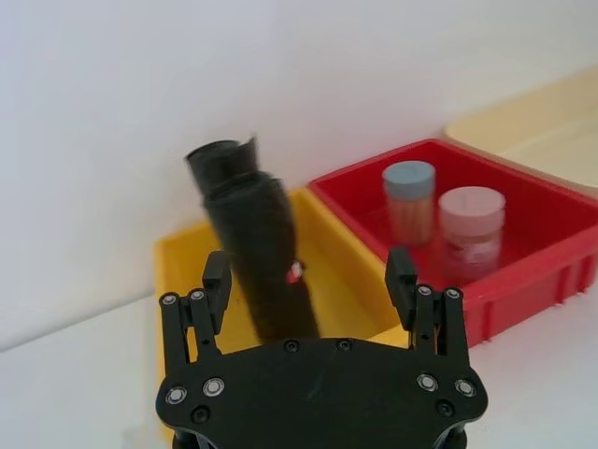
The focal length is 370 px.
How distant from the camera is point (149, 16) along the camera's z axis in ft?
1.115

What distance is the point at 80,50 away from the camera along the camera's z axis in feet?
1.059

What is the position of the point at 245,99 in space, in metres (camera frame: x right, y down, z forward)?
(-0.059, -0.140, 0.407)

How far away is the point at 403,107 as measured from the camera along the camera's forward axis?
0.495 metres

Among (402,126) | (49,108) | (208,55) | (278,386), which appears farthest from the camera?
(402,126)

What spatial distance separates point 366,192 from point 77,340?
15.06 inches

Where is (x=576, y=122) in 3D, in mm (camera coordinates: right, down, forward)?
(459, -171, 599)

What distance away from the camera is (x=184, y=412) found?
97 millimetres

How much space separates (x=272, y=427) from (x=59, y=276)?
38.8cm

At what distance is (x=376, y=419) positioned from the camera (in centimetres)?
9.4

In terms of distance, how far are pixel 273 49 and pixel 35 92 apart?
0.755 ft

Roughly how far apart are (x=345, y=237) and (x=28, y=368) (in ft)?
1.124

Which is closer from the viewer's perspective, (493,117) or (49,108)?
(49,108)

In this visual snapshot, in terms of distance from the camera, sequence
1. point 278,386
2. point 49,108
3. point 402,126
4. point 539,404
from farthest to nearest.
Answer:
point 402,126
point 49,108
point 539,404
point 278,386

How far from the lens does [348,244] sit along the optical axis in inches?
13.69

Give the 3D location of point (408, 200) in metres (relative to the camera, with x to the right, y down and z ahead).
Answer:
(0.118, -0.027, 0.391)

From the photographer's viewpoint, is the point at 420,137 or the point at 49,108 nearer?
the point at 49,108

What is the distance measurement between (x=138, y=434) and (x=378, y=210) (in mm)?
373

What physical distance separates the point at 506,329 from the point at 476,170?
192mm

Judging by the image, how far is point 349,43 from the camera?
1.407ft

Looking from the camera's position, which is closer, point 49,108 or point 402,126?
point 49,108

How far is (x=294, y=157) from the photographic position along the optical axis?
0.458 meters

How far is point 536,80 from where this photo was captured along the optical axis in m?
0.569
